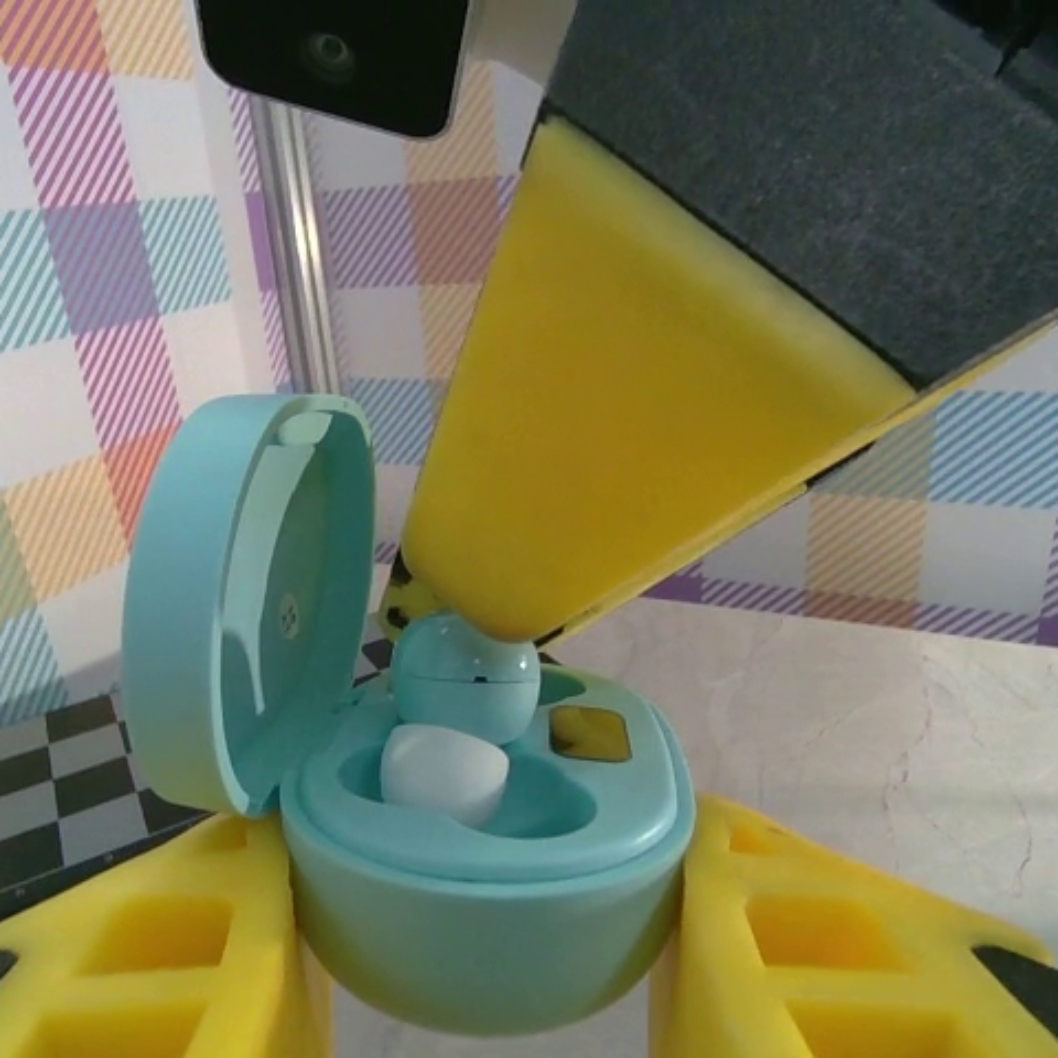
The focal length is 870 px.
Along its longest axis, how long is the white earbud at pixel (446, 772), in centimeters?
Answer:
1.3
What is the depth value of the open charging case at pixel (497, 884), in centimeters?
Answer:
7.5
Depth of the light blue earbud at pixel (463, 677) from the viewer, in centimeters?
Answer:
9.3
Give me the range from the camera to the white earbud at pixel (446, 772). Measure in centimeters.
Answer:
8.5
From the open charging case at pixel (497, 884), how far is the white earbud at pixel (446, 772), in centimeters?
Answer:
1.3
